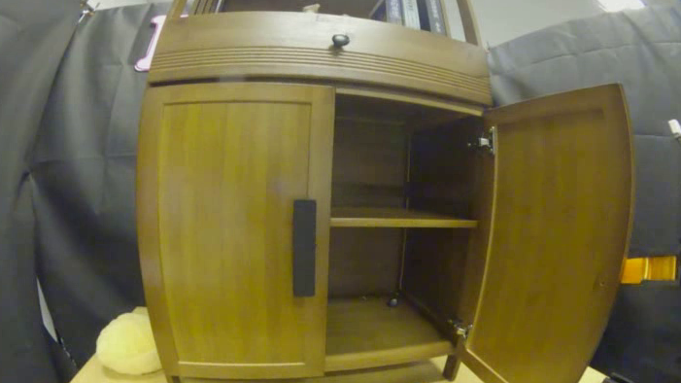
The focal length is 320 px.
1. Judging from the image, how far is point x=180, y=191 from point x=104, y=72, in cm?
89 cm.
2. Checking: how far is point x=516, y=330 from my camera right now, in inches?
16 in.
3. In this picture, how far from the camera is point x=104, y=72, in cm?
81 cm.
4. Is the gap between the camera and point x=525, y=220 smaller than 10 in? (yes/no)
No.
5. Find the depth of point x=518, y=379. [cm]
36 cm.
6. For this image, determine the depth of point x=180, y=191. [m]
0.41 m.
